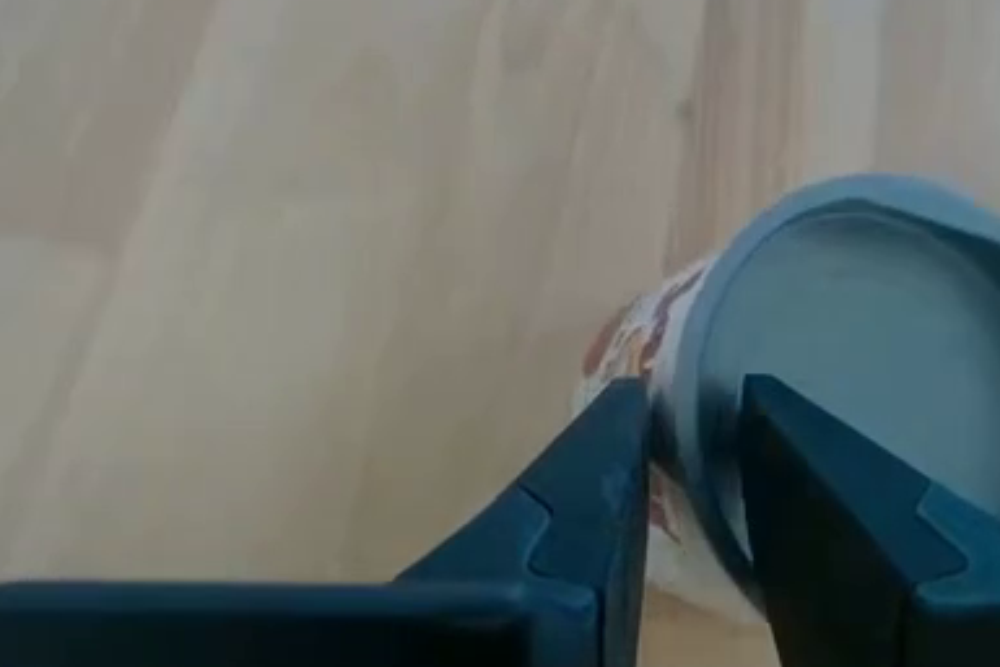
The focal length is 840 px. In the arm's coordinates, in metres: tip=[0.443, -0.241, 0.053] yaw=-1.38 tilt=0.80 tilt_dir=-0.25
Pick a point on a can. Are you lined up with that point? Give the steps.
Can: pixel (879, 297)
Spot straight below the gripper: (684, 413)
Gap right in the picture: about 0.028 m
Gap up in the picture: about 0.016 m
Picture right, in the arm's axes = (cos(yaw), sin(yaw)) = (cos(-1.38), sin(-1.38)) = (0.190, -0.982)
Picture up, in the arm's axes = (-sin(yaw), cos(yaw)) = (0.982, 0.190)
Move = gap right * picture right + gap up * picture up = 0.028 * (0.190, -0.982) + 0.016 * (0.982, 0.190) = (0.021, -0.024) m
Target = tip + move = (0.443, -0.241) + (0.021, -0.024) = (0.464, -0.265) m
Distance to move = sqrt(0.021^2 + (-0.024)^2) = 0.032 m
Lined up (within 0.02 m)? 0.032 >= 0.02, so no
